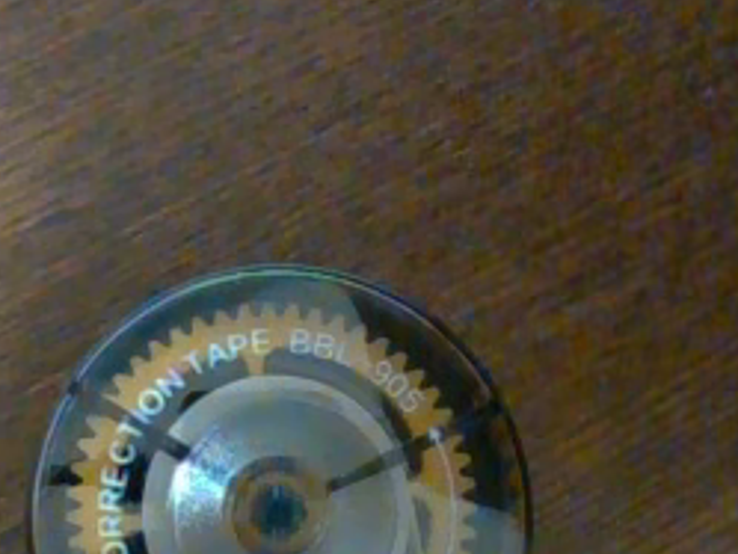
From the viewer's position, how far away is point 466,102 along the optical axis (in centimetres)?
11.3

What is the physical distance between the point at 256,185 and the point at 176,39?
1.9 centimetres

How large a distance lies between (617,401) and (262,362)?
1.71 inches

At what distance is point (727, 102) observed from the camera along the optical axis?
0.119 meters

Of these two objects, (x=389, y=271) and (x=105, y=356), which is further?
(x=389, y=271)

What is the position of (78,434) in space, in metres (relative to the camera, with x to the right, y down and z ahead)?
(-0.027, 0.014, 0.084)

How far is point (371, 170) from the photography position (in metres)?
0.110

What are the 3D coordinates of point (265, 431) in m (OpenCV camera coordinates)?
(-0.009, 0.014, 0.085)

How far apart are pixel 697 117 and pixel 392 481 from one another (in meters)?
0.059

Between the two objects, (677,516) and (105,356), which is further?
(677,516)

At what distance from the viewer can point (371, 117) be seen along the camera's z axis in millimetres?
111

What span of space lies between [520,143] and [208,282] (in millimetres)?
42

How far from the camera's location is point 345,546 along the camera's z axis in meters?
0.084

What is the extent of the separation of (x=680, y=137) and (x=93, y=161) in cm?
6.7

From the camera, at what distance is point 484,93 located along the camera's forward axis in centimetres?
11.4

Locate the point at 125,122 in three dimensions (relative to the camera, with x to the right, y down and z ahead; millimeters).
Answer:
(-27, -17, 107)

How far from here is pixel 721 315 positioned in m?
0.113

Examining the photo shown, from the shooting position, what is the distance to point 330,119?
0.110 meters

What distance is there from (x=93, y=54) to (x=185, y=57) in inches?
0.41

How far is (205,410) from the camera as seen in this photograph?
85 millimetres

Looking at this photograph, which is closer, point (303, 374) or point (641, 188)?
point (303, 374)
